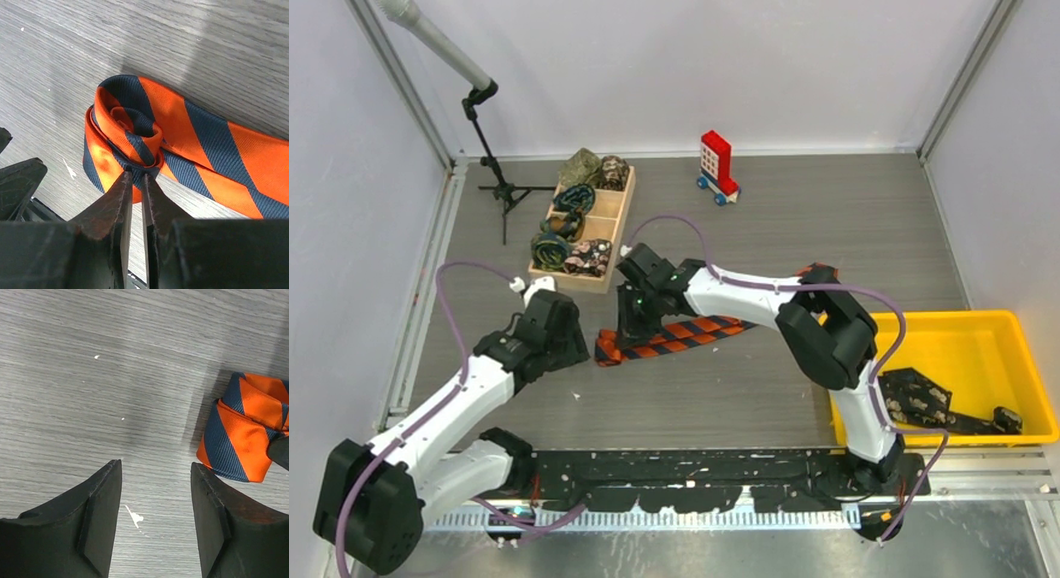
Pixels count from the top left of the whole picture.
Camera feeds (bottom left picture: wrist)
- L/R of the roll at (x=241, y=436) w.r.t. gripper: right
